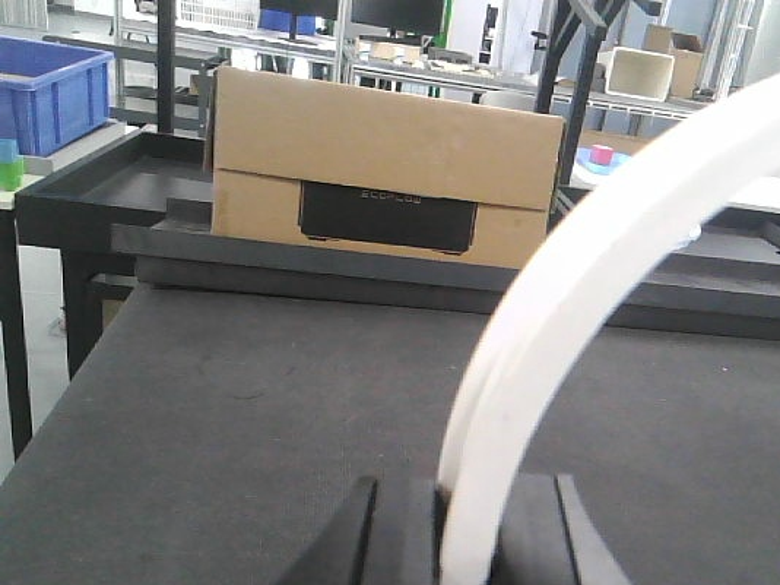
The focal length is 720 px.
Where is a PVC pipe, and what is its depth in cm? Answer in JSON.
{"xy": [643, 198], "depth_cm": 8.6}
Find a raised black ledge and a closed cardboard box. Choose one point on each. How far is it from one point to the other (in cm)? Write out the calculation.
Raised black ledge: pixel (294, 249), depth ~ 93.6 cm
Closed cardboard box: pixel (381, 146), depth ~ 93.3 cm
Difference across the image ~ 17.5 cm
Depth difference = 93.6 - 93.3 = 0.3 cm
Straight-line distance = sqrt(difference across the image**2 + depth difference**2) = sqrt(17.5**2 + 0.3**2) = 17.5 cm
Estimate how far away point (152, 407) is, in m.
0.702
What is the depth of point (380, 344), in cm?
89.1
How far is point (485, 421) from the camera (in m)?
0.090
